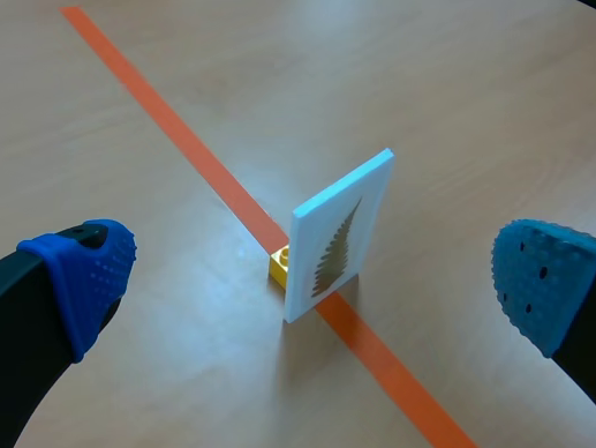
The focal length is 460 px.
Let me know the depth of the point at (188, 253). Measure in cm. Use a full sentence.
The camera sees the point at (188, 253) at a depth of 29.5 cm.

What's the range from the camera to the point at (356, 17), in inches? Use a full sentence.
The camera sees the point at (356, 17) at a depth of 18.8 in.

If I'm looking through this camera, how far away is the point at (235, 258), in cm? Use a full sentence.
The range from the camera to the point at (235, 258) is 29.8 cm.

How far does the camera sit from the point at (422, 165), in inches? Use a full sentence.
From where the picture was taken, the point at (422, 165) is about 14.4 in away.

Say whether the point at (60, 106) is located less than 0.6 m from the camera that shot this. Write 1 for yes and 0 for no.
1

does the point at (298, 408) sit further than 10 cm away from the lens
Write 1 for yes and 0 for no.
1

